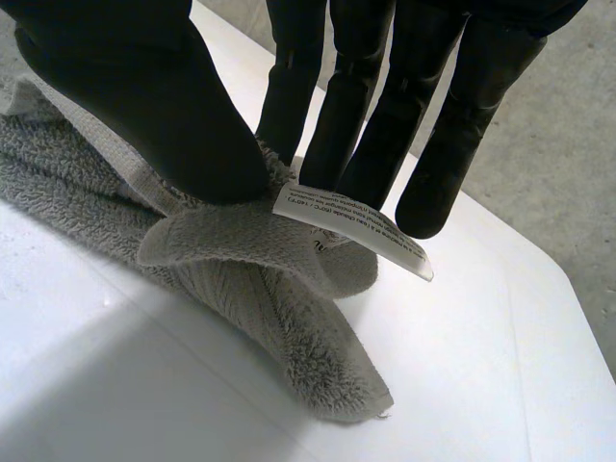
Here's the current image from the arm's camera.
### Say the depth of the spot at <544, 281>. No need to be exact. Answer in a sentence.
The depth at the spot at <544, 281> is 48 centimetres.

### Depth of the spot at <543, 64> minus depth of the spot at <417, 444>? No need to be exact. Answer in a sentence.
Along the depth axis, the spot at <543, 64> lies beyond the spot at <417, 444> by 34 centimetres.

### Estimate the camera's range to the spot at <280, 374>. No need to be exact. Answer in a sentence.
From where the picture was taken, the spot at <280, 374> is about 16 centimetres away.

### which one closer to camera, the spot at <43, 361> or the spot at <466, 268>? Answer in a sentence.
Between the spot at <466, 268> and the spot at <43, 361>, the nearer to the camera turns out to be the spot at <43, 361>.

### camera to the spot at <478, 268> distance pls
No need to be exact. Answer in a sentence.
From the viewpoint of this photo, the spot at <478, 268> is 38 centimetres away.

